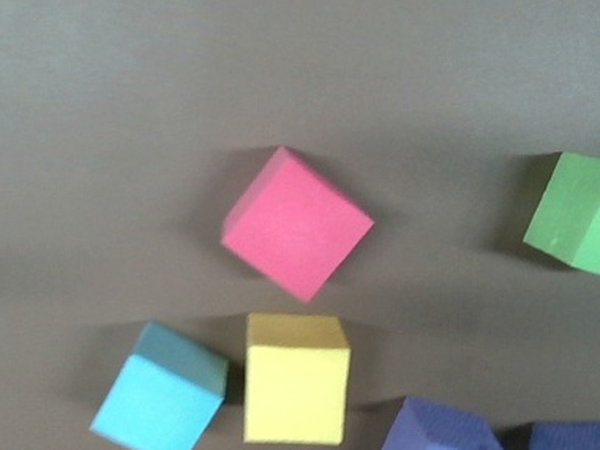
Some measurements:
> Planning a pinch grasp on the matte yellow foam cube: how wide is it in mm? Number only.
60
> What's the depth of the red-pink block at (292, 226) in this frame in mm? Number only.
337
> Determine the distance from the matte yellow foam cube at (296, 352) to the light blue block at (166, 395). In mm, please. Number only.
83
